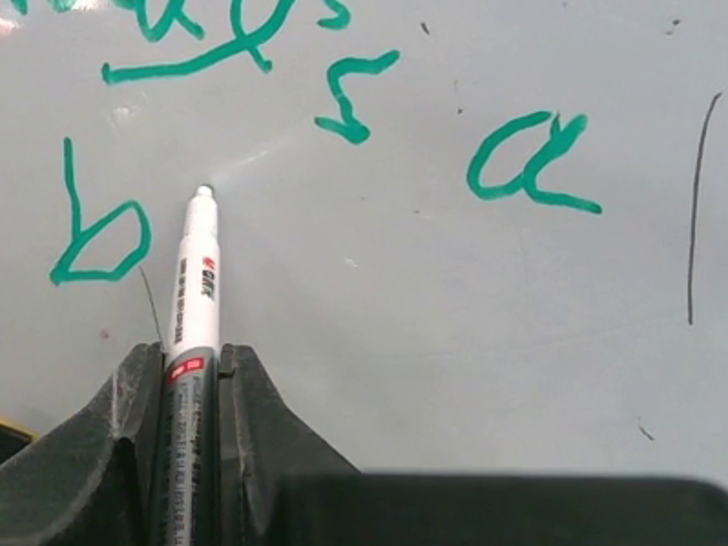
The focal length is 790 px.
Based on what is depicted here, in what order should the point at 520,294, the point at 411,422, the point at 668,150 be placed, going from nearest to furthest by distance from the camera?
1. the point at 668,150
2. the point at 520,294
3. the point at 411,422

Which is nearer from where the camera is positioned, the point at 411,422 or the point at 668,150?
the point at 668,150

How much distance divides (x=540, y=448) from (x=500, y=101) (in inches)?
3.86

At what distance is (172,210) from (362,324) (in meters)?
0.060

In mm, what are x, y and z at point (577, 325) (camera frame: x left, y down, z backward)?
(-51, 13, -206)

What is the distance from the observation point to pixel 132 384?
115 mm

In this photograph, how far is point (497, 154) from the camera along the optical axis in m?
0.188

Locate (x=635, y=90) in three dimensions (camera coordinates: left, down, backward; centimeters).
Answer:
(-5.6, -3.8, -17.7)

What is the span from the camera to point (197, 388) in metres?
0.130

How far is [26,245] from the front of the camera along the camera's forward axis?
22.2 centimetres

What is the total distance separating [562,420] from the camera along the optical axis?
0.220 m

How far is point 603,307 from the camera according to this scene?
0.202m

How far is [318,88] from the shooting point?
7.34 inches

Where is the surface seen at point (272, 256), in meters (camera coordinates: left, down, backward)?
(0.025, -0.004, -0.211)

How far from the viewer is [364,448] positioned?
23.8 cm

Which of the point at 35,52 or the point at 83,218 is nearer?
the point at 35,52

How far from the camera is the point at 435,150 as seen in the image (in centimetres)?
18.9

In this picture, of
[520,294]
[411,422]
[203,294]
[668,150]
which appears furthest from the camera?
[411,422]

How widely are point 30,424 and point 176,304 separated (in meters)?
0.136

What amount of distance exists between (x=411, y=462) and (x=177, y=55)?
0.435 ft

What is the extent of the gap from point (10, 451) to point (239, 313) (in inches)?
4.91

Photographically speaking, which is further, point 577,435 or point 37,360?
point 37,360

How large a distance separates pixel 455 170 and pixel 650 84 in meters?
0.044
